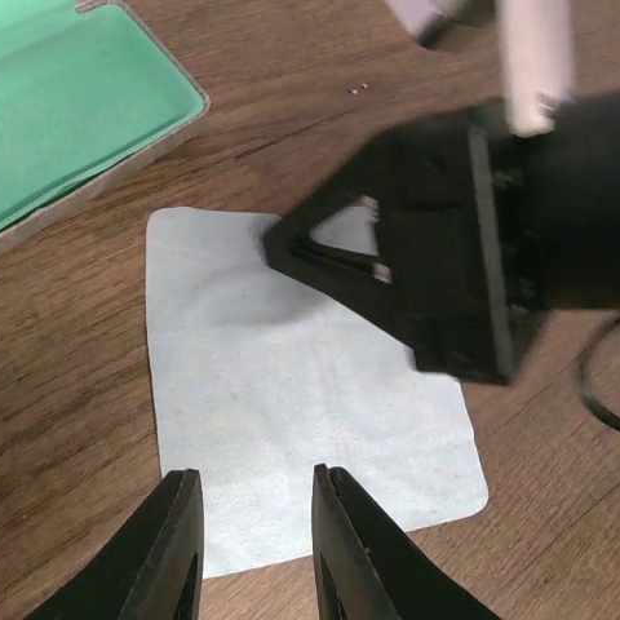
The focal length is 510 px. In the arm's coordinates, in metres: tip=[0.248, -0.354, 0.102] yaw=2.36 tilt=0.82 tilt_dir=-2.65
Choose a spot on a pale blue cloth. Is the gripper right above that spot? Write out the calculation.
Pale blue cloth: pixel (302, 386)
Spot straight below the gripper: (179, 496)
Error right in the image ≈ 0.049 m
Error up in the image ≈ 0.042 m
Image right, in the arm's axes = (cos(yaw), sin(yaw)) = (cos(2.36), sin(2.36)) = (-0.710, 0.704)
Image up, in the arm's axes = (-sin(yaw), cos(yaw)) = (-0.704, -0.710)
Move = error right · image right + error up · image up = 0.049 · (-0.710, 0.704) + 0.042 · (-0.704, -0.710) = (-0.064, 0.005) m
Goal = tip + move = (0.248, -0.354) + (-0.064, 0.005) = (0.184, -0.349) m
Distance to move = √((-0.064)² + 0.005²) = 0.064 m
Lined up (within 0.02 m)? 0.064 ≥ 0.02, so no
